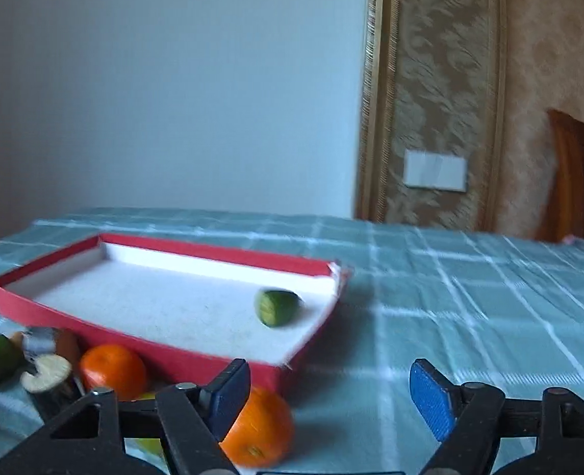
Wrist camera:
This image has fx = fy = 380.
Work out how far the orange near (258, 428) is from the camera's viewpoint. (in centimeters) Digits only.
15.6
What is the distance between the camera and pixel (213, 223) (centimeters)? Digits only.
66.9
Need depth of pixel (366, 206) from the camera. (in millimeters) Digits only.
931
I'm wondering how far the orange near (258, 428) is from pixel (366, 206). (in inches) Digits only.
32.1
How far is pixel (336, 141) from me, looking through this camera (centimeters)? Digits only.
95.9
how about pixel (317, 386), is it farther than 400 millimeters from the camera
No
